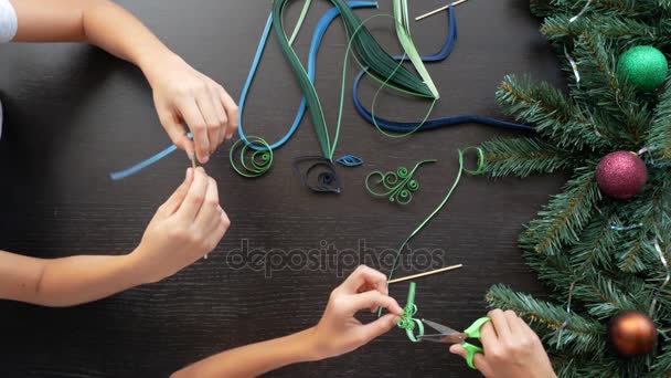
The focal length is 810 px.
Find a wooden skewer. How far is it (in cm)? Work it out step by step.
Position in the image: (426, 273)
Edges: (387, 282), (462, 265)
Apparent span = √((462 - 387)² + (282 - 265)²) = 77 px
Real span ≈ 9.4 cm
Depth = focal length × real span / apparent span = 810 × 9.4 / 77 = 98.9 cm
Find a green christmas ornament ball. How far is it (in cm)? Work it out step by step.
Position in the image: (643, 67)
Edges: (619, 60), (666, 74)
Apparent span = √((666 - 619)² + (74 - 60)²) = 49 px
Real span ≈ 5.4 cm
Depth = focal length × real span / apparent span = 810 × 5.4 / 49 = 89.3 cm
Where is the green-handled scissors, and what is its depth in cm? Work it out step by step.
Position in the image: (458, 337)
Edges: (422, 322), (483, 350)
Apparent span = √((483 - 422)² + (350 - 322)²) = 67 px
Real span ≈ 7.3 cm
Depth = focal length × real span / apparent span = 810 × 7.3 / 67 = 88.3 cm
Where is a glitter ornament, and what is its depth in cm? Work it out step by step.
Position in the image: (621, 175)
Edges: (596, 177), (647, 172)
Apparent span = √((647 - 596)² + (177 - 172)²) = 51 px
Real span ≈ 5.7 cm
Depth = focal length × real span / apparent span = 810 × 5.7 / 51 = 90.5 cm
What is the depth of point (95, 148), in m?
0.982
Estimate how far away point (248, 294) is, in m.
0.972
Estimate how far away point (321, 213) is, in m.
0.982
